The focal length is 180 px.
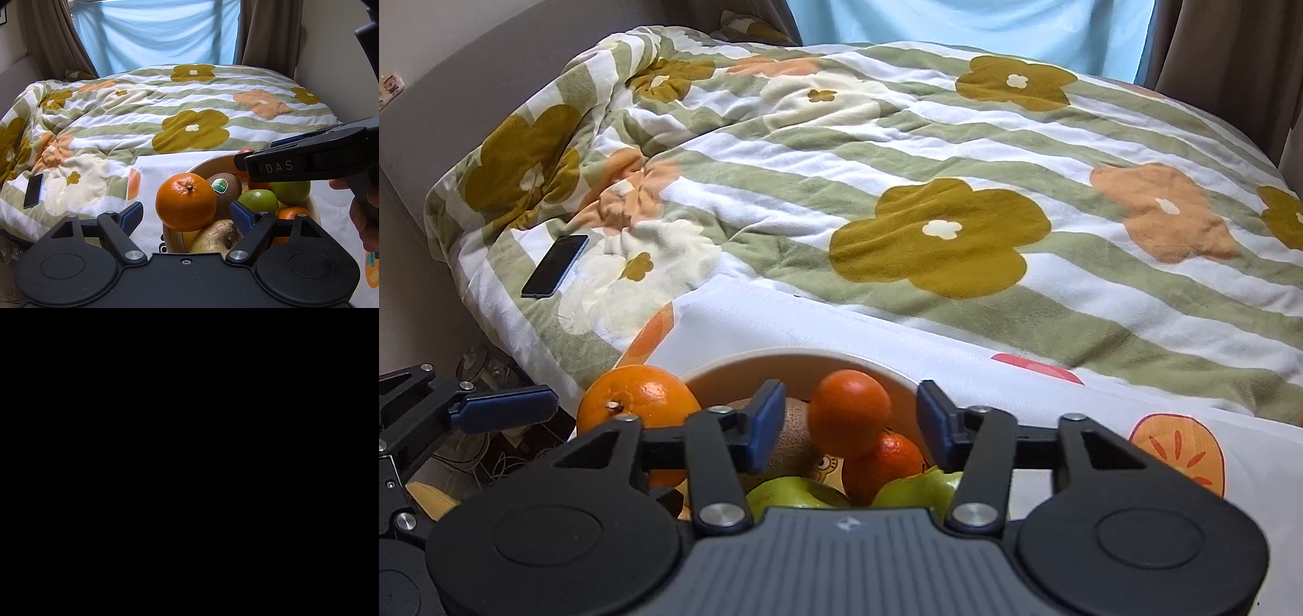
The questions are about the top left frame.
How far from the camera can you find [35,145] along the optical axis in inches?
20.45

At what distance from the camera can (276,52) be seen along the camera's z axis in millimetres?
1085

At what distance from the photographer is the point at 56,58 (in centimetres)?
93.8

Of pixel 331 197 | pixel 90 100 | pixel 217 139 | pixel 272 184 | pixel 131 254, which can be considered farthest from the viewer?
pixel 90 100

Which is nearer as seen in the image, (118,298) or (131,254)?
(118,298)

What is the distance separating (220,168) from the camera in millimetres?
236

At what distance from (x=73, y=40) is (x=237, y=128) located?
1.335 metres

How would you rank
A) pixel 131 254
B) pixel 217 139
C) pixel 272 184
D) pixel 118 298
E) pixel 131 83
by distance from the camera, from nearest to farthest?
pixel 118 298 → pixel 131 254 → pixel 272 184 → pixel 217 139 → pixel 131 83

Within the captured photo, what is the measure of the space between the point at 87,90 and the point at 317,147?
1026 mm

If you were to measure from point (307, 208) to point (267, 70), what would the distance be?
1217mm

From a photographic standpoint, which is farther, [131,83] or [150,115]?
[131,83]

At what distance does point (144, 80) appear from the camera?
90.5cm

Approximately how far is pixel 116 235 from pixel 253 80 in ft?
3.492

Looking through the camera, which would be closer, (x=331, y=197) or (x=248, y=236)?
(x=248, y=236)

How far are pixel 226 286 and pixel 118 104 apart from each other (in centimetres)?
85.0

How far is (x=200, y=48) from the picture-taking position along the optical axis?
1195 mm

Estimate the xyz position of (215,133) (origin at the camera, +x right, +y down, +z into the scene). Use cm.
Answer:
(9.8, -10.4, 58.1)

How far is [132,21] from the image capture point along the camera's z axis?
94.9cm

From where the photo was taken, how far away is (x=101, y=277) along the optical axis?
0.148 feet

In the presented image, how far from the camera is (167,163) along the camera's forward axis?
0.284 meters

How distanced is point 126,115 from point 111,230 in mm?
709

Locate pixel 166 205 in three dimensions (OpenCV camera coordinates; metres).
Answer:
(-0.018, 0.036, 0.152)

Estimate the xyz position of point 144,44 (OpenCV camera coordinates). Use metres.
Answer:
(-0.326, -0.927, 1.105)
